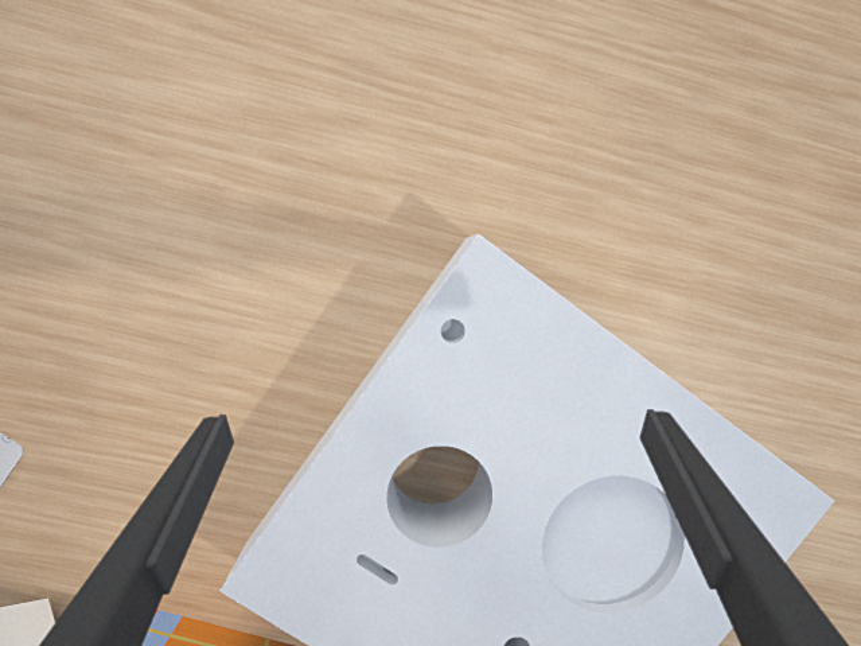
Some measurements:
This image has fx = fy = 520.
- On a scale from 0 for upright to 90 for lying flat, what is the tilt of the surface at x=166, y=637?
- Approximately 0°
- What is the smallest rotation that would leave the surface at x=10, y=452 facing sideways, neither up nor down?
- Approximately 90°
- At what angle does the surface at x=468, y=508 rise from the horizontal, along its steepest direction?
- Approximately 90°
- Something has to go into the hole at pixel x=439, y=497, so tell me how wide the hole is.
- Approximately 4cm
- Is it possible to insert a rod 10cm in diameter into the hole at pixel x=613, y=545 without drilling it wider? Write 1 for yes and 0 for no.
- 0
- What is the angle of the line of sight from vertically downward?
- Approximately 7°
